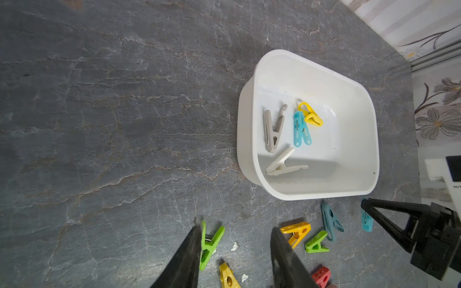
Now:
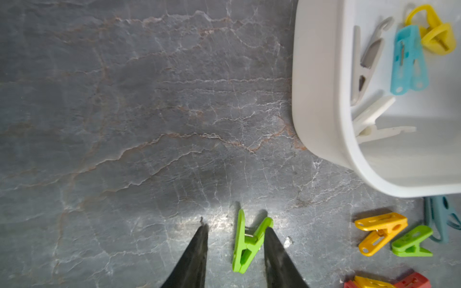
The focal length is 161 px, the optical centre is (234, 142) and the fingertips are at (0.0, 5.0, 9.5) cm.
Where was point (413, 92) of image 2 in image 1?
[306, 145]
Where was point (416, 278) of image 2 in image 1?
[322, 269]
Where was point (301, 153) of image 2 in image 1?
[244, 181]
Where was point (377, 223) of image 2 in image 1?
[292, 228]
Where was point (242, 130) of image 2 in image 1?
[206, 165]
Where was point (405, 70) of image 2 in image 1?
[299, 133]
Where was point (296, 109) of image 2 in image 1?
[238, 153]
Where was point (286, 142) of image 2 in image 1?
[234, 174]
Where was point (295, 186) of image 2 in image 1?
[240, 203]
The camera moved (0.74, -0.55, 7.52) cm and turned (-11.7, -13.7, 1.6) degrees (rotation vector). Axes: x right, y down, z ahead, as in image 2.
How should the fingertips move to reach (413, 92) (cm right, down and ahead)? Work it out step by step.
In image 1: (306, 145)
Lens distortion: small
Without the rotation = (306, 145) rotated by (11.7, 13.7, -1.6) degrees = (361, 106)
Parallax in x = 361 - 413 = -52 px
Pixels from centre = 361 - 234 = 127 px
Depth = (focal length · move right - pixels from centre · move ahead) / parallax = (161 · 0.74 - 127 · 7.52) / (-52) = (119.14 - 955.04) / (-52) = -835.9 / (-52) = 16.1 cm
Right of the camera ≈ 18.0 cm
Down from the camera ≈ -4.8 cm
Offset = (right, down, depth) - fingertips = (18.0, -4.8, 16.1) - (0.0, 5.0, 9.5) = (18.0, -9.8, 6.6) cm
Would the fingertips close on that exact spot? no
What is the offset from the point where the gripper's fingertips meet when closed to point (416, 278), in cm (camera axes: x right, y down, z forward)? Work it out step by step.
In image 1: (322, 269)
Lens distortion: small
Without the rotation = (322, 269) rotated by (11.7, 13.7, -1.6) degrees = (367, 235)
Parallax in x = 367 - 416 = -49 px
Pixels from centre = 367 - 234 = 133 px
Depth = (focal length · move right - pixels from centre · move ahead) / parallax = (161 · 0.74 - 133 · 7.52) / (-49) = (119.14 - 1000.16) / (-49) = -881.02 / (-49) = 18.0 cm
Right of the camera ≈ 20.4 cm
Down from the camera ≈ 14.3 cm
Offset = (right, down, depth) - fingertips = (20.4, 14.3, 18.0) - (0.0, 5.0, 9.5) = (20.4, 9.3, 8.5) cm
Would the fingertips close on that exact spot? no
